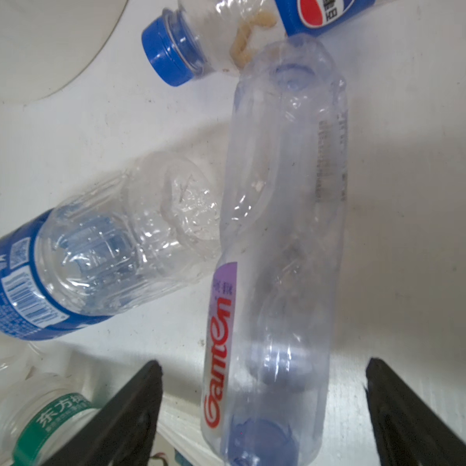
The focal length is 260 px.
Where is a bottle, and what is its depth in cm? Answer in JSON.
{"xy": [127, 241], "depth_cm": 11.2}
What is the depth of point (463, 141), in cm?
12.2
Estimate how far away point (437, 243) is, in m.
0.124
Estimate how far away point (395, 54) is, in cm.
13.3
